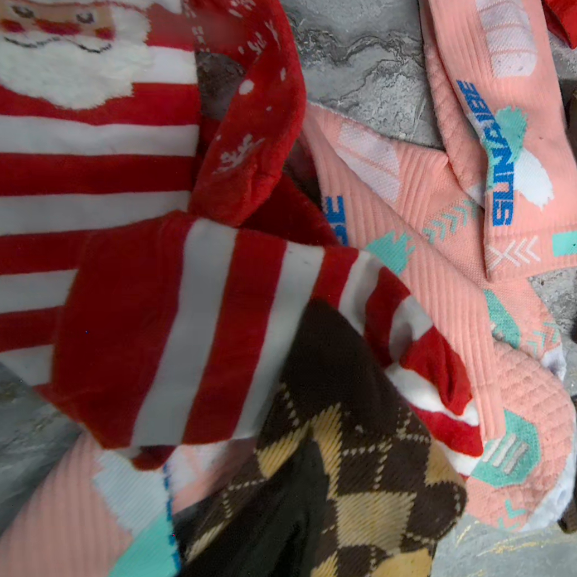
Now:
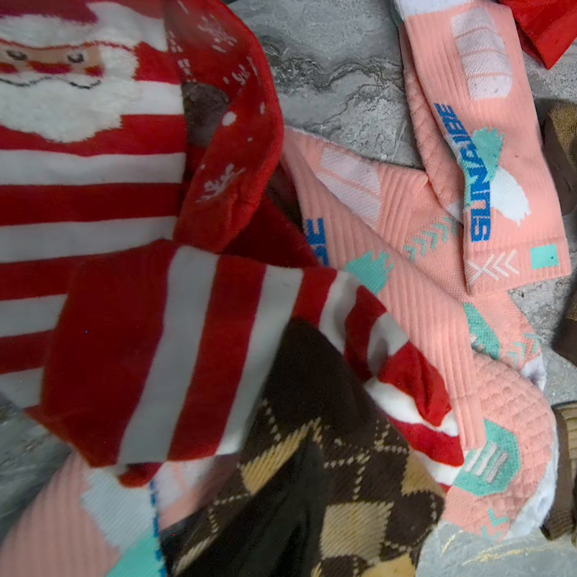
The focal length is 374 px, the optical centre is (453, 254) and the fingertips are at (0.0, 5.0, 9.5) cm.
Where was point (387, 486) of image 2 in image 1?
[410, 475]
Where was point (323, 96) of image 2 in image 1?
[341, 71]
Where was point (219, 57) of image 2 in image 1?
[236, 23]
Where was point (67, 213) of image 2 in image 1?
[77, 185]
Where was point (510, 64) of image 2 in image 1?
[535, 41]
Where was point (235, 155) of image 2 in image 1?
[253, 125]
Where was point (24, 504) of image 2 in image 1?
[35, 483]
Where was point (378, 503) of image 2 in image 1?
[400, 493]
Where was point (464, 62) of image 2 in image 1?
[487, 37]
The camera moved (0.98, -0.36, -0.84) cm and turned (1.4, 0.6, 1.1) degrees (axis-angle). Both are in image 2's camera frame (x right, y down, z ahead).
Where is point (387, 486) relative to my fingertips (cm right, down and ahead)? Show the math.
Same point in image 1: (410, 475)
Lens distortion: small
With the camera's turn undone = (410, 475) rotated by (-1.4, -0.6, -1.1) degrees = (410, 489)
Parallax in x = 410 - 387 = 23 px
Pixels from centre = 410 - 453 = -43 px
Depth = (focal length · move right - pixels from centre · move ahead) / parallax = (374 · 0.98 - (-43) · (-0.84)) / 23 = (366.52 - 36.12) / 23 = 330.4 / 23 = 14.4 cm
Right of the camera ≈ -2.5 cm
Down from the camera ≈ 8.4 cm
Offset = (right, down, depth) - fingertips = (-2.5, 8.4, 14.4) - (0.0, 5.0, 9.5) = (-2.5, 3.4, 4.9) cm
Between the fingers? no
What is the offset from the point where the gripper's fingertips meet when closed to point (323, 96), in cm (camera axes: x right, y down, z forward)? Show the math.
Same point in image 1: (341, 71)
Lens distortion: small
With the camera's turn undone = (341, 71) rotated by (-1.4, -0.6, -1.1) degrees = (335, 84)
Parallax in x = 335 - 323 = 12 px
Pixels from centre = 335 - 453 = -118 px
Depth = (focal length · move right - pixels from centre · move ahead) / parallax = (374 · 0.98 - (-118) · (-0.84)) / 12 = (366.52 - 99.12) / 12 = 267.4 / 12 = 22.3 cm
Right of the camera ≈ -7.7 cm
Down from the camera ≈ -8.8 cm
Offset = (right, down, depth) - fingertips = (-7.7, -8.8, 22.3) - (0.0, 5.0, 9.5) = (-7.7, -13.8, 12.8) cm
Between the fingers? no
